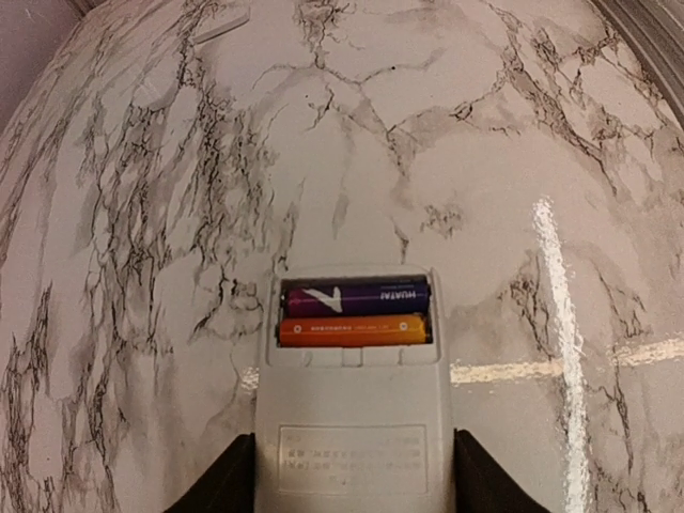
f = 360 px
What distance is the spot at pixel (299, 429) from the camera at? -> ~8.6 centimeters
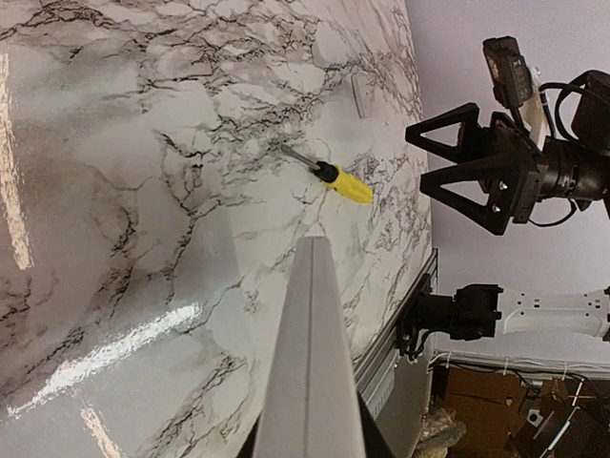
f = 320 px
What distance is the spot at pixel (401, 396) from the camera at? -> ~52.3 centimeters
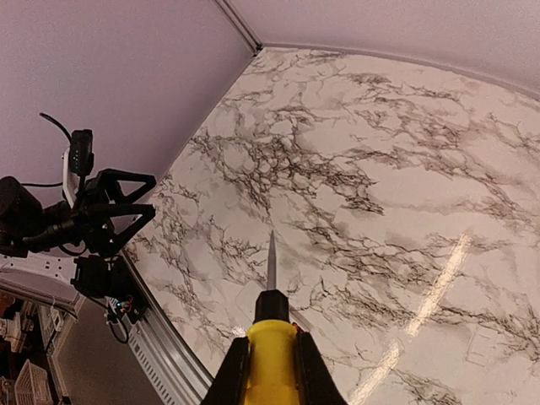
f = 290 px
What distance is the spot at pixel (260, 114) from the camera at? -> ~65.4 centimeters
